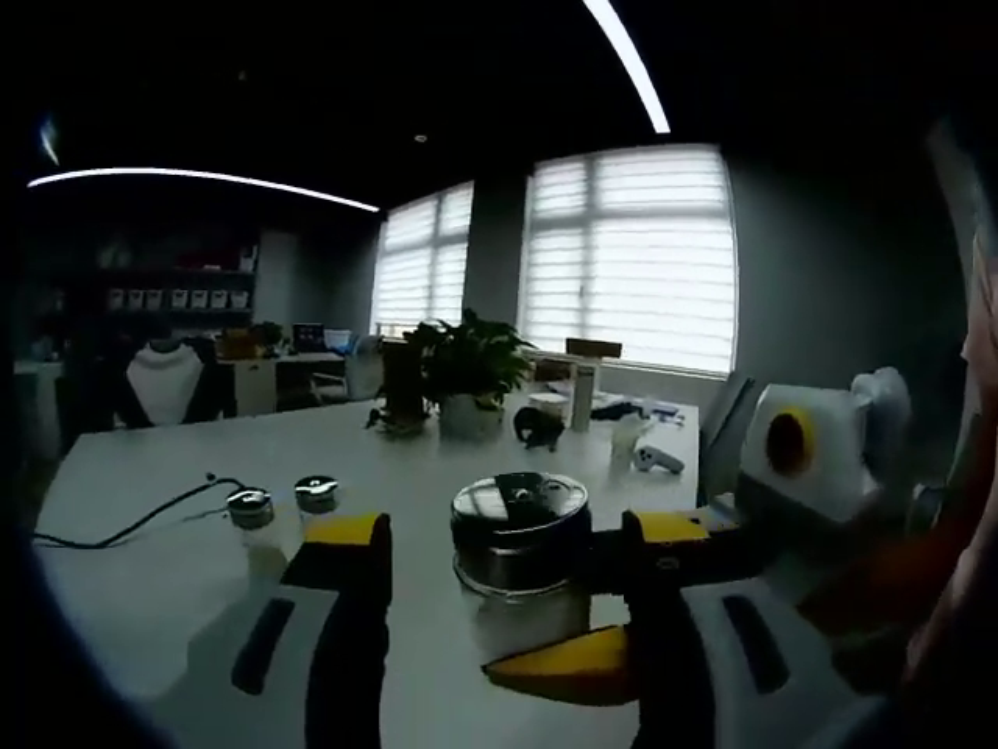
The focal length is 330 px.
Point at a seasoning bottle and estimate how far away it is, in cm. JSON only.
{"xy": [314, 490], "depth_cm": 29.4}
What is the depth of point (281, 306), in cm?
396.7
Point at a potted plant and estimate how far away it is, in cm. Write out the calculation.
Position in the image: (473, 359)
Edge pixels: (461, 323), (495, 432)
Span in the image = √((495 − 461)² + (432 − 323)²) = 114 px
Physical span ≈ 33.0 cm
Depth = focal length × physical span ÷ span in the image = 330 × 33.0 ÷ 114 = 95.5 cm
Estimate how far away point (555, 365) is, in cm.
202.5
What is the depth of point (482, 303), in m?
2.93
